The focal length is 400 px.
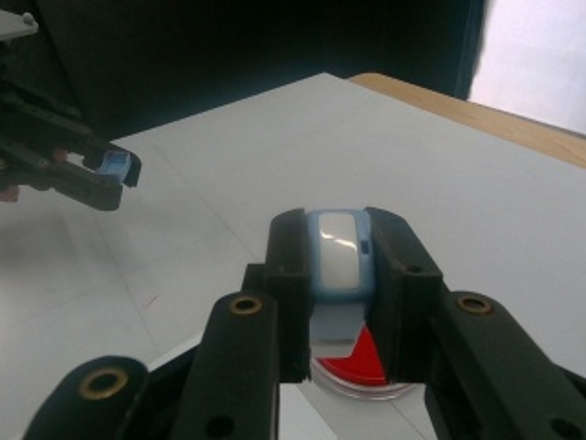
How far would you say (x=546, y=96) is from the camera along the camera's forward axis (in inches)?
56.43

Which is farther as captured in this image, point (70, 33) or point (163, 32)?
point (163, 32)

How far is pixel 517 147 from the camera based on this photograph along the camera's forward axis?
0.401m

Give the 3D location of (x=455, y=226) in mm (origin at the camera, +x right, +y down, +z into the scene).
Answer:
(130, 5, 316)

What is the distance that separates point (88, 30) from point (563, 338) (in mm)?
1102

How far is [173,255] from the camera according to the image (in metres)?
0.321

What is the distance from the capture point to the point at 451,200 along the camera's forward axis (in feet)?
1.126

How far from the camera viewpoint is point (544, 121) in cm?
148.0

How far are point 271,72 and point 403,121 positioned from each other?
2.794 feet

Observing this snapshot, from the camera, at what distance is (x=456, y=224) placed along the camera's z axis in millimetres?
318

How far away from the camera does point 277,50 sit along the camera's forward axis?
3.951 feet

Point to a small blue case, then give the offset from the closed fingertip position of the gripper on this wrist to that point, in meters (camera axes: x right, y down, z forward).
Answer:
(339, 252), offset (-0.002, 0.000, -0.034)

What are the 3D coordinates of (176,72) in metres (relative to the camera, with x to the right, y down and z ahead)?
(-0.317, -0.404, 1.090)

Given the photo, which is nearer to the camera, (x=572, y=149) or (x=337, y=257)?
(x=337, y=257)

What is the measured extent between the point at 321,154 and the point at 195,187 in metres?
0.136

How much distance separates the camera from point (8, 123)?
267 millimetres

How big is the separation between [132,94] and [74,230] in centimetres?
82.0
